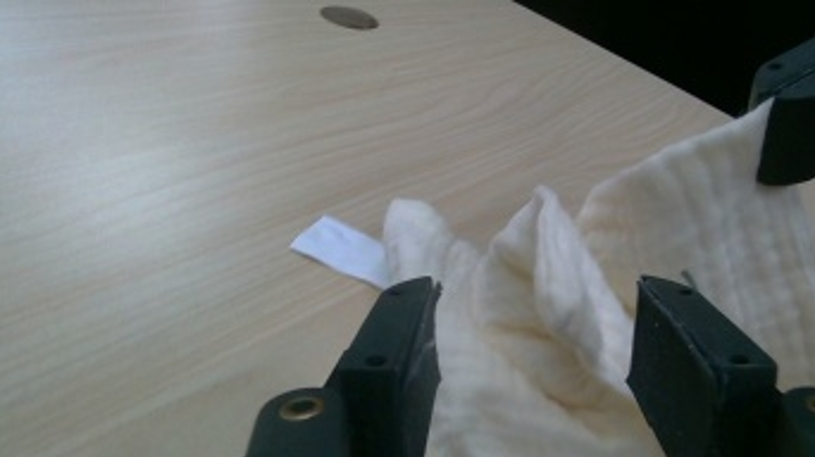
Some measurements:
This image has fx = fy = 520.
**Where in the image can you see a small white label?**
(341, 251)

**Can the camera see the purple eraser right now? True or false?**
False.

